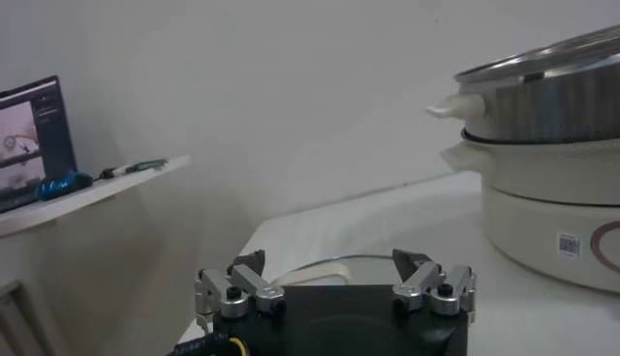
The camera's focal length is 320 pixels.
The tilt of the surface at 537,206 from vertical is 9°.
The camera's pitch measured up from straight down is 77°.
